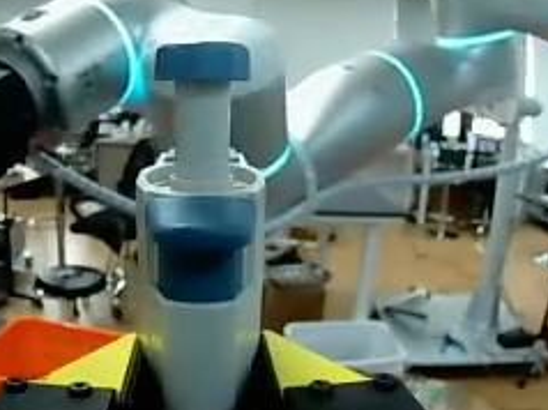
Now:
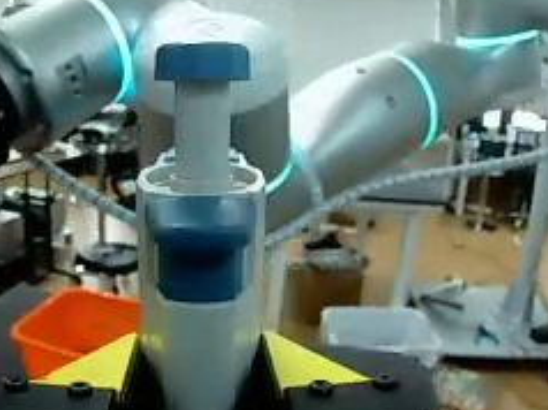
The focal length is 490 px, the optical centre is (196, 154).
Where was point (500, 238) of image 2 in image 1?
[463, 245]
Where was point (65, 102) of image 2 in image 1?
moved
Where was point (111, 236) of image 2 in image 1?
[71, 258]
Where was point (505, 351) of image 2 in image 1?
[472, 358]
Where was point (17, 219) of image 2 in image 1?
out of view
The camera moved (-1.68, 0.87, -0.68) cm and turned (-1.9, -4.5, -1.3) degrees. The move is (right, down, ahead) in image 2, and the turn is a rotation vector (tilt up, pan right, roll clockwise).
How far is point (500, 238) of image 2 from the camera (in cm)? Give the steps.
Match in image 1: (463, 245)
Lens distortion: too large to triangulate
Depth ≈ 356.2 cm
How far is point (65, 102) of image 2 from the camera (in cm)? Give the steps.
Match in image 1: it moved, so can't triangulate
Depth ≈ 29.8 cm
